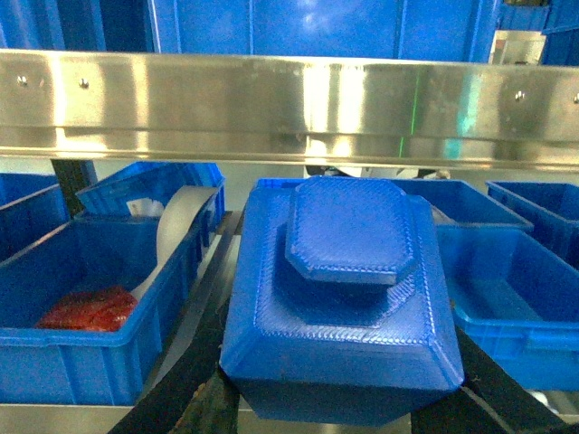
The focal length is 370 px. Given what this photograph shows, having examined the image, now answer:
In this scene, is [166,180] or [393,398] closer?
[393,398]

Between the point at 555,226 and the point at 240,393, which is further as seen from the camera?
the point at 555,226

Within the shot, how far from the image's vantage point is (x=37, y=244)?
83.6 centimetres

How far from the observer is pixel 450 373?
63 mm

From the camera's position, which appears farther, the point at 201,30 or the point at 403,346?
the point at 201,30

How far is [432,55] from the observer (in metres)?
0.344

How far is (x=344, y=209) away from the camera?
0.068m

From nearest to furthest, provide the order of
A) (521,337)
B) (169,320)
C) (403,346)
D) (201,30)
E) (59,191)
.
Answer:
(403,346) → (201,30) → (521,337) → (169,320) → (59,191)

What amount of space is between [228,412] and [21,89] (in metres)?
0.388

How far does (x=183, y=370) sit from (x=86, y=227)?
3.485 ft

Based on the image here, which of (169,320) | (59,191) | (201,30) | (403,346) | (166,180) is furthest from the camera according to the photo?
(59,191)

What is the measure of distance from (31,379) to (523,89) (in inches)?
30.71

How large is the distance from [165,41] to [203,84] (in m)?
0.066

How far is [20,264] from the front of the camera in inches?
30.78

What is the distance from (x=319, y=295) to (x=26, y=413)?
762 millimetres

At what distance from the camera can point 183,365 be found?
0.219 ft

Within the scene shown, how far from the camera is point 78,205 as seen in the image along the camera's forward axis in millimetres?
1097

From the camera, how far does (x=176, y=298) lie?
85.3cm

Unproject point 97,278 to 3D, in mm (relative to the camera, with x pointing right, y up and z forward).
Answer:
(-556, -145, 1014)

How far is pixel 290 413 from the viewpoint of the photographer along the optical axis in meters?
0.078

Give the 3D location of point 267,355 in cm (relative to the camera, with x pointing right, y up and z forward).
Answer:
(-0.5, -2.3, 6.3)

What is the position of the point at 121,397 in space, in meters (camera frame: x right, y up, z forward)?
(-0.294, -0.287, 0.609)

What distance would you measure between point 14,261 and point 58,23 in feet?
1.993
